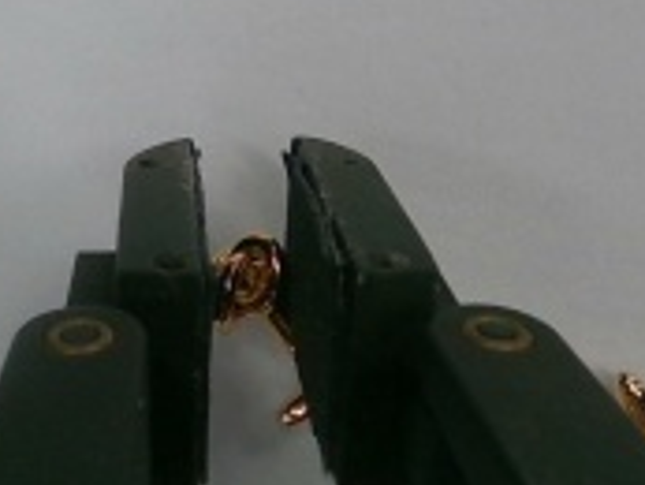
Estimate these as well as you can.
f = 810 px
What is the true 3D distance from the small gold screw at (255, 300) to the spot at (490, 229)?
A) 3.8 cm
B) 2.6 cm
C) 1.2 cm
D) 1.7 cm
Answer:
A
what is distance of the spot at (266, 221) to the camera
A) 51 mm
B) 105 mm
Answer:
B
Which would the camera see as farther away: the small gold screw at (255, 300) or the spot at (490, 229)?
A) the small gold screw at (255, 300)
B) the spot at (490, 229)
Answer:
B
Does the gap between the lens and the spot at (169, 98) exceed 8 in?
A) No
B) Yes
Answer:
A
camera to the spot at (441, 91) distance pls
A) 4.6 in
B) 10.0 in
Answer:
A
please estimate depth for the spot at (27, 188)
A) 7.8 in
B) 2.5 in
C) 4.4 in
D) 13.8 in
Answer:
C
